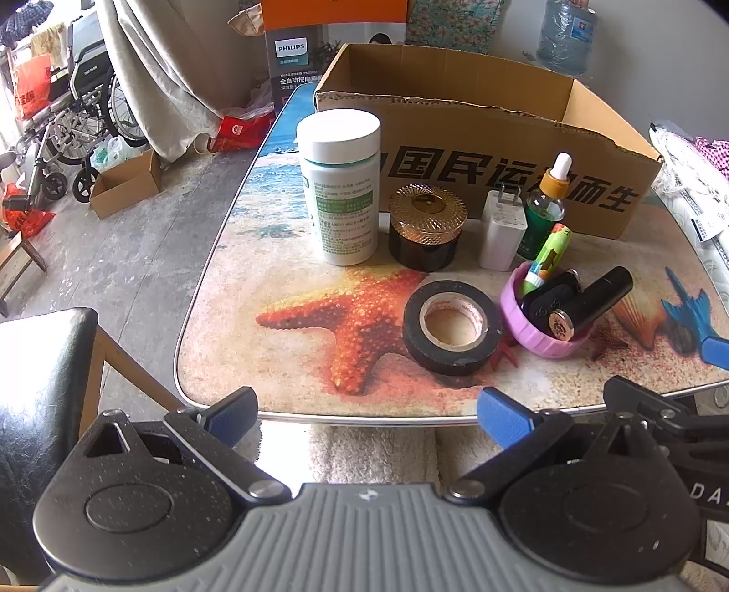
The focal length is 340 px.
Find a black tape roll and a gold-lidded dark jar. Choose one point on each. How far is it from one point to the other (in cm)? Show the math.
Black tape roll: pixel (451, 326), depth ≈ 23.0 cm
Gold-lidded dark jar: pixel (426, 225), depth ≈ 23.0 cm
Offset across the image ≈ 7.3 cm
Depth offset = 23.0 − 23.0 = 0.0 cm
Distance = √(offset across the image² + depth offset²) = √(7.3² + 0.0²) = 7.3 cm
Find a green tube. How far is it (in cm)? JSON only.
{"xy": [549, 252], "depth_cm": 22.0}
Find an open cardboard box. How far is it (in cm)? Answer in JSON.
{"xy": [479, 136], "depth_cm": 22.3}
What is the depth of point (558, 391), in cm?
20.5
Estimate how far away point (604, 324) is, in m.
0.234
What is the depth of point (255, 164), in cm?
35.8
